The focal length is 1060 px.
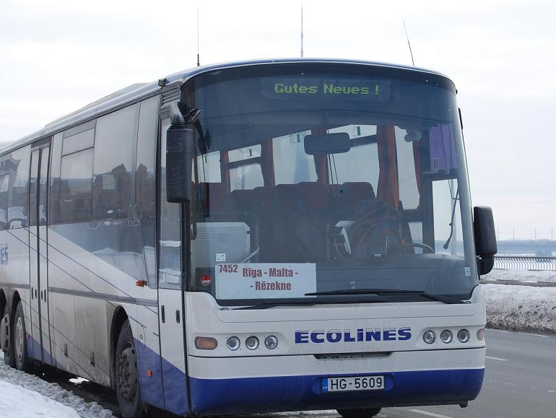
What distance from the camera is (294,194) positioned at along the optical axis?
8744mm

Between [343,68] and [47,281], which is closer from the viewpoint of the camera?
[343,68]

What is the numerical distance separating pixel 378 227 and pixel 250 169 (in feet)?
3.89

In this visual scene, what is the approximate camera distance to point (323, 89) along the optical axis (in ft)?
29.7

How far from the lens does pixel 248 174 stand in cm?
862

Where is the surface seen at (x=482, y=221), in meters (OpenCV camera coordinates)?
(1.81, 0.11, 9.34)

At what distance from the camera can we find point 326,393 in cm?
853

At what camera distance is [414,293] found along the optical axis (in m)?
8.77

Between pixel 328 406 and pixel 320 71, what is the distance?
284 cm

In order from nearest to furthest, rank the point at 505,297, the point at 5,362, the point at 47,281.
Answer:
the point at 47,281 → the point at 5,362 → the point at 505,297

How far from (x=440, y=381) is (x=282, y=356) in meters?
1.37

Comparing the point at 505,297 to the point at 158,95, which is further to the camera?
the point at 505,297

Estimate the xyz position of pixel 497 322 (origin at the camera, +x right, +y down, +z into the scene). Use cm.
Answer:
(523, 270, 2517)

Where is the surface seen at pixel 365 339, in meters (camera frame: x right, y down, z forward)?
(0.71, 1.07, 8.60)

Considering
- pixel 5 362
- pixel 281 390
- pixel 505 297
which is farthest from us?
pixel 505 297

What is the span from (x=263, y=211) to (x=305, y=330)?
103cm

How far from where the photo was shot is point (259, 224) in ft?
28.3

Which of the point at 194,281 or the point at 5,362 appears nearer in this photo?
the point at 194,281

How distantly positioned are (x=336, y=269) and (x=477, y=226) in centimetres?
152

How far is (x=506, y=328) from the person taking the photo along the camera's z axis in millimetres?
24625

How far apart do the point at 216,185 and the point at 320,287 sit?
3.93 feet

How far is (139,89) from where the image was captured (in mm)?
10505

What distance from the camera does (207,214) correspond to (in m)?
8.62
